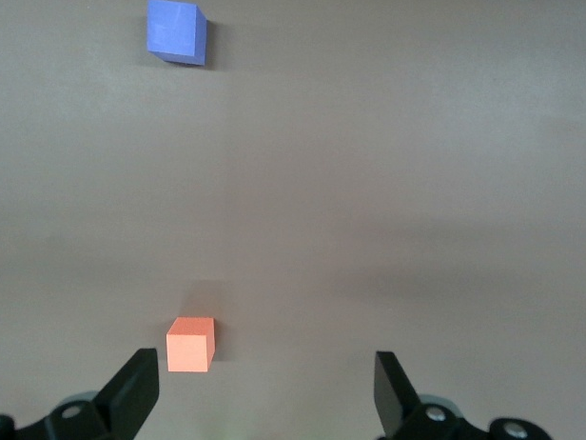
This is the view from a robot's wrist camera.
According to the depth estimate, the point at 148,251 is 57.6 cm from the camera.
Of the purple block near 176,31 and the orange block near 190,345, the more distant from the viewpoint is the orange block.
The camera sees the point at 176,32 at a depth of 45.9 cm.
